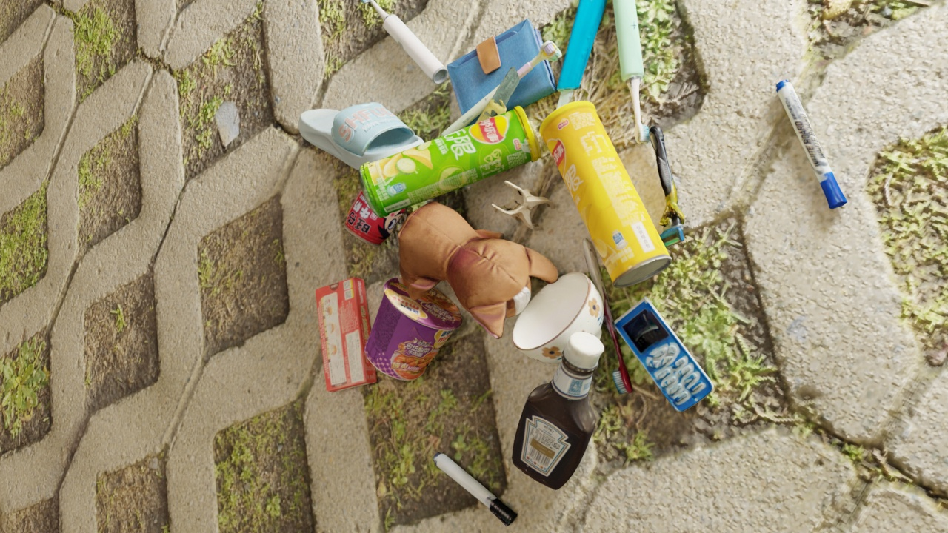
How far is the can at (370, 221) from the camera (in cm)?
94.5
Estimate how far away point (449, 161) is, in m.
0.80
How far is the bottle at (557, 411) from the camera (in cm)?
73.9
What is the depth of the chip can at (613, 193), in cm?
77.6
